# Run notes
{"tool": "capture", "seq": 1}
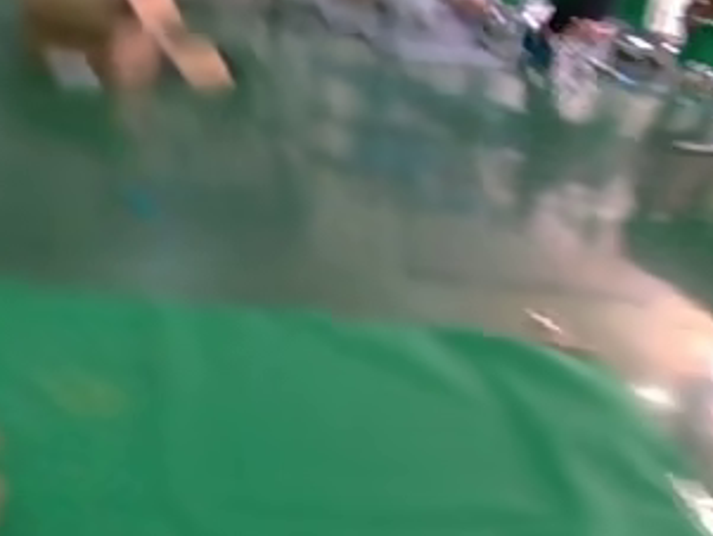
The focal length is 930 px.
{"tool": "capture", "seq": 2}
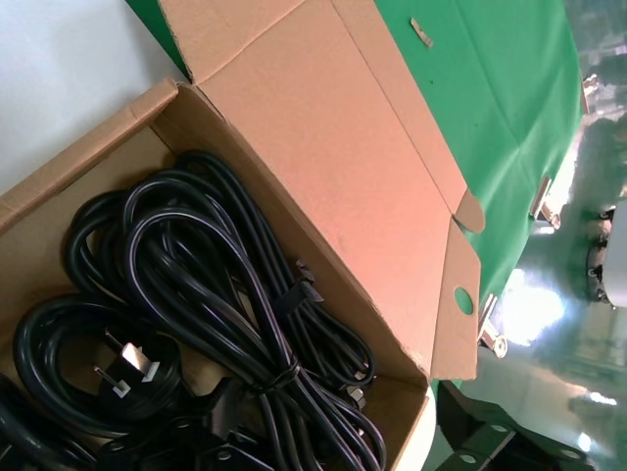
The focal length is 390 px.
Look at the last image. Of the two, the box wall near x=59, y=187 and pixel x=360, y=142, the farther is pixel x=360, y=142.
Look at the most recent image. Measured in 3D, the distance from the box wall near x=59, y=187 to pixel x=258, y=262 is 0.1 m.
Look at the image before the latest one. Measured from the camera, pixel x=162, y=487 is 0.5 m away.
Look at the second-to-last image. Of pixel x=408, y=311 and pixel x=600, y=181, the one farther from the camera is pixel x=600, y=181.
